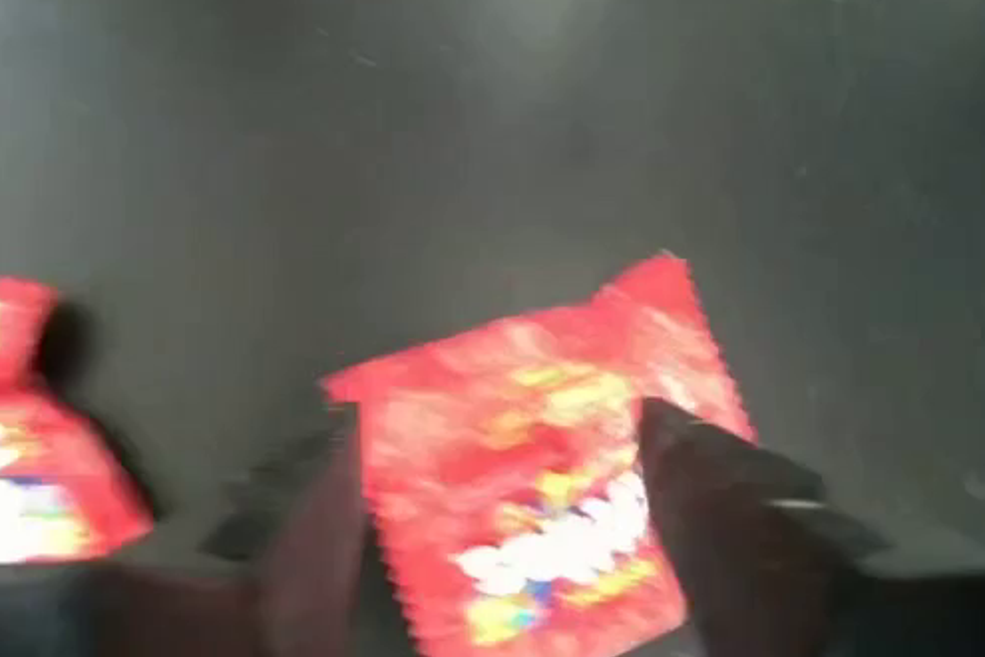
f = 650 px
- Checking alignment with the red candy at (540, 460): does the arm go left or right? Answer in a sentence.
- To bring the tool in line with the red candy at (540, 460), nudge it right.
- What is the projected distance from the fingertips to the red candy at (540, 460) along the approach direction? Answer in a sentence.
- For the fingertips to be even with the red candy at (540, 460), the arm must advance 20 millimeters.
